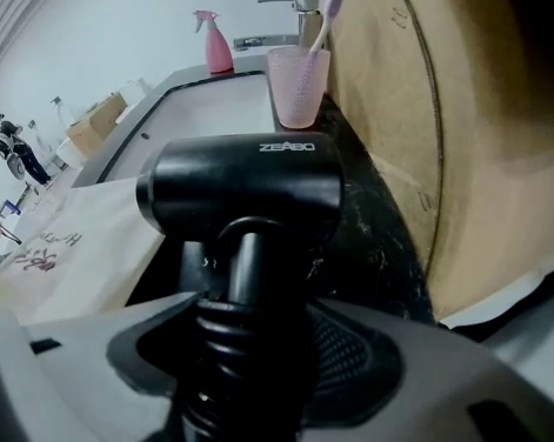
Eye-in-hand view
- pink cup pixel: [296, 87]
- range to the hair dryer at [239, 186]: 87 mm
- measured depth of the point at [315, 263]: 140 mm
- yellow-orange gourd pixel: no yellow-orange gourd in view
